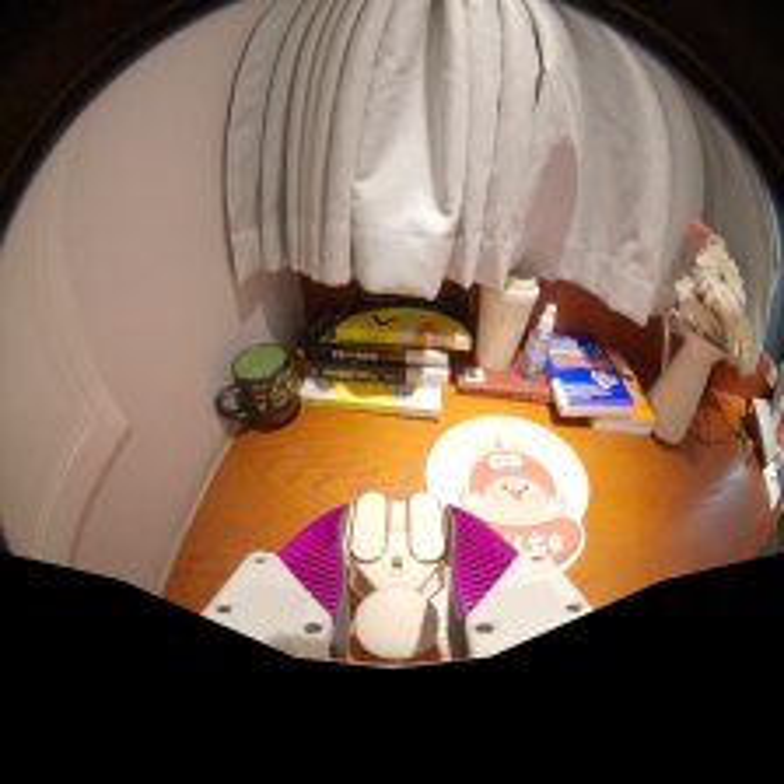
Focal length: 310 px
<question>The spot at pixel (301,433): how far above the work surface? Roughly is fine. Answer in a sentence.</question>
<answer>Its height is 0 millimeters.</answer>
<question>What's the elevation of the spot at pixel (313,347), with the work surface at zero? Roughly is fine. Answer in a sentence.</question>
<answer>Its height is 66 millimeters.</answer>
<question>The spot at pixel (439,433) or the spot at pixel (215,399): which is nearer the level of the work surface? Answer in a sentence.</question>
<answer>The spot at pixel (439,433) is lower.</answer>
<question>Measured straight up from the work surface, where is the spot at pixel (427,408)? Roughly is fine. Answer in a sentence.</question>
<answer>Its height is 23 millimeters.</answer>
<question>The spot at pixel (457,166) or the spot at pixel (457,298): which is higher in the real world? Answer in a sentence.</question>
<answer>The spot at pixel (457,166) is higher.</answer>
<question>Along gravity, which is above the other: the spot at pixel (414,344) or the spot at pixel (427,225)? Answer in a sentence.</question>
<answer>The spot at pixel (427,225) is higher.</answer>
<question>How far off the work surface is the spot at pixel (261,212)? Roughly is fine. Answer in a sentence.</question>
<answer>Its height is 282 millimeters.</answer>
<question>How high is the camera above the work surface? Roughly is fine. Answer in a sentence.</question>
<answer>It's 327 millimeters up.</answer>
